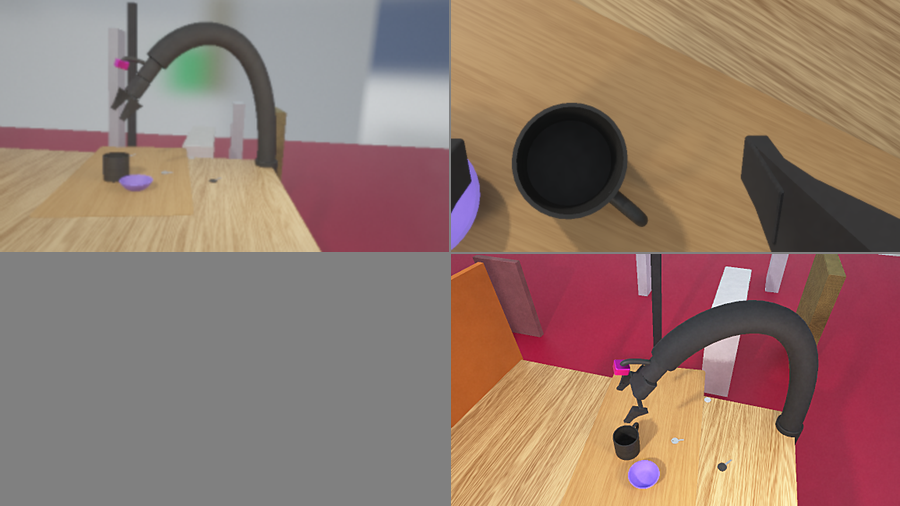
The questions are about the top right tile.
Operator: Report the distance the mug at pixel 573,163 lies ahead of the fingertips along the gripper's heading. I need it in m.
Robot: 0.161
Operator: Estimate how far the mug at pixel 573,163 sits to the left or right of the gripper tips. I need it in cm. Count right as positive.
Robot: -4.2
